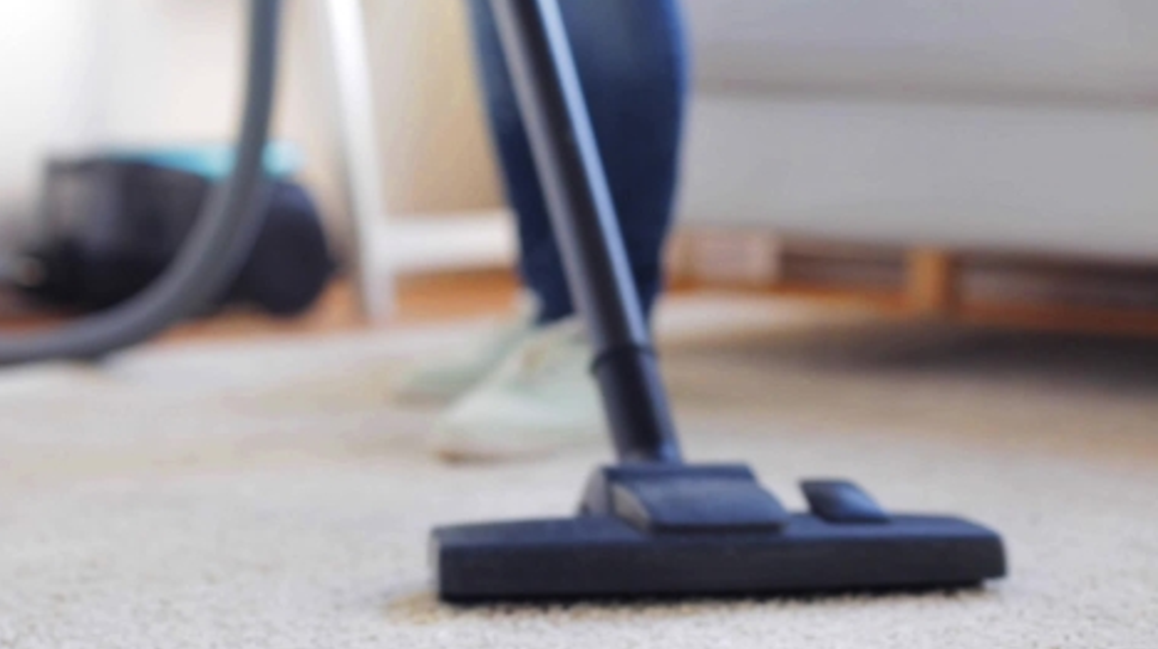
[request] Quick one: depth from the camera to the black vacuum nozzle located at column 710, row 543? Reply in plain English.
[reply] In camera coordinates, the black vacuum nozzle located at column 710, row 543 has a depth of 1.195 metres.
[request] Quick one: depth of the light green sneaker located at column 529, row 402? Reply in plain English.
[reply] In camera coordinates, the light green sneaker located at column 529, row 402 has a depth of 1.672 metres.
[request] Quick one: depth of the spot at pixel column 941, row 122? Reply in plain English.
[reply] In camera coordinates, the spot at pixel column 941, row 122 has a depth of 1.879 metres.
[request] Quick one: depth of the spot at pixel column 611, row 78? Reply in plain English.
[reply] In camera coordinates, the spot at pixel column 611, row 78 has a depth of 1.630 metres.
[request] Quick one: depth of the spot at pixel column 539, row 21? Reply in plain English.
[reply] In camera coordinates, the spot at pixel column 539, row 21 has a depth of 1.340 metres.
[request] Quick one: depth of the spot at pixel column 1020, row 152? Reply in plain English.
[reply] In camera coordinates, the spot at pixel column 1020, row 152 has a depth of 1.825 metres.
